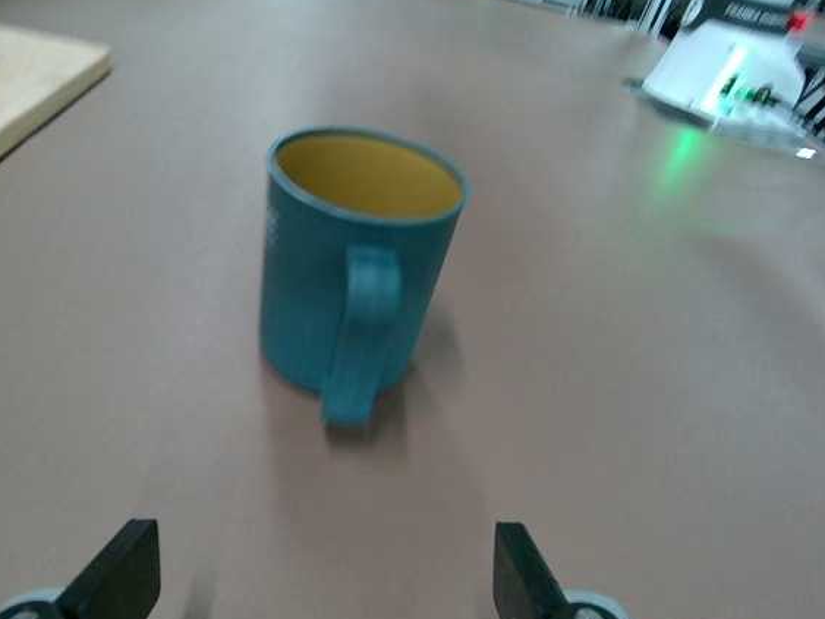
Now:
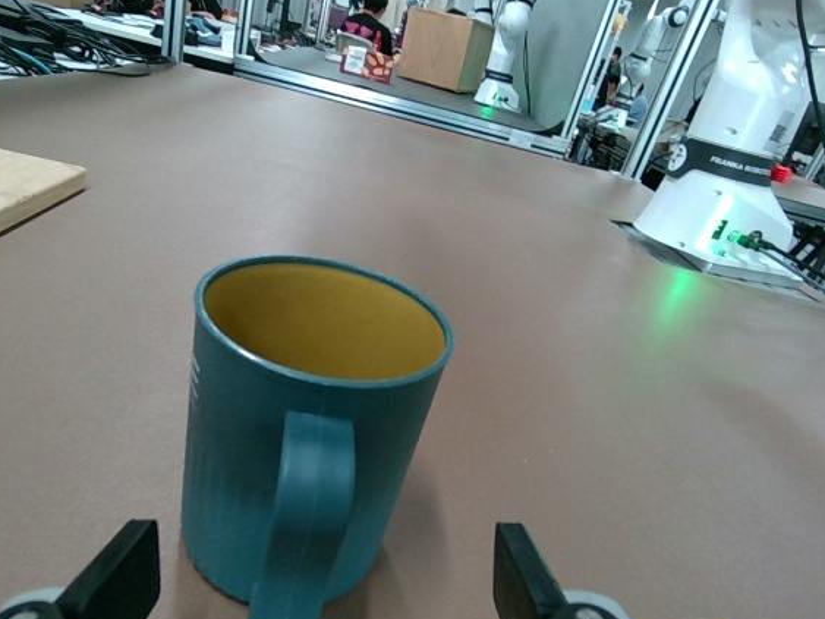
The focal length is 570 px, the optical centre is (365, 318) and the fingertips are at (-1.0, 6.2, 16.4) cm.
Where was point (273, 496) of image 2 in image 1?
[343, 301]
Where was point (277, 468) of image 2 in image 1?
[345, 282]
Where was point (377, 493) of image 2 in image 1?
[411, 309]
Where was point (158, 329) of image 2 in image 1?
[206, 201]
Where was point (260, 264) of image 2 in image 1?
[310, 135]
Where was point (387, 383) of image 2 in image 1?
[419, 222]
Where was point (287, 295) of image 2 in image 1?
[335, 160]
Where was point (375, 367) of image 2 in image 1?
[410, 210]
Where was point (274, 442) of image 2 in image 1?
[337, 269]
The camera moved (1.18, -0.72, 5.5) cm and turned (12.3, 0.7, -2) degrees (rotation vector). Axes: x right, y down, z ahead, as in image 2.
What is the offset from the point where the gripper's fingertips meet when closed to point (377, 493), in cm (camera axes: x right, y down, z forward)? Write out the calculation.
Same point in image 1: (411, 309)
Lens distortion: small
Corrected for the turn = (411, 309) rotated by (-12.3, -0.7, 2) degrees = (403, 434)
Parallax in y = 434 - 493 = -59 px
Pixels from centre = 434 - 318 = 116 px
Depth = (focal length * move down - pixels from centre * move ahead) / parallax = (570 * (-0.72) - 116 * 5.5) / (-59) = (-410.4 - 638) / (-59) = -1048.4 / (-59) = 17.8 cm
Right of the camera = (x - centre x) * depth / focal length = (377 - 365) * 17.8 / 570 = 0.4 cm
Down from the camera = (y - centre y) * depth / focal length = (493 - 318) * 17.8 / 570 = 5.5 cm
Offset = (right, down, depth) - fingertips = (0.4, 5.5, 17.8) - (-1.0, 6.2, 16.4) = (1.4, -0.7, 1.4) cm
Would the fingertips close on that exact spot? maybe
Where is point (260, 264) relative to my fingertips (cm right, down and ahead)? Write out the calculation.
Same point in image 1: (310, 135)
Lens distortion: small
Corrected for the turn = (310, 135) rotated by (-12.3, -0.7, 2) degrees = (310, 261)
Parallax in x = 310 - 260 = 50 px
Pixels from centre = 310 - 365 = -55 px
Depth = (focal length * move right - pixels from centre * move ahead) / parallax = (570 * 1.18 - (-55) * 5.5) / 50 = (672.6 - (-302.5)) / 50 = 975.1 / 50 = 19.5 cm
Right of the camera = (x - centre x) * depth / focal length = (260 - 365) * 19.5 / 570 = -3.6 cm
Down from the camera = (y - centre y) * depth / focal length = (264 - 318) * 19.5 / 570 = -1.8 cm
Offset = (right, down, depth) - fingertips = (-3.6, -1.8, 19.5) - (-1.0, 6.2, 16.4) = (-2.6, -8.0, 3.1) cm
Would the fingertips close on that exact spot? no
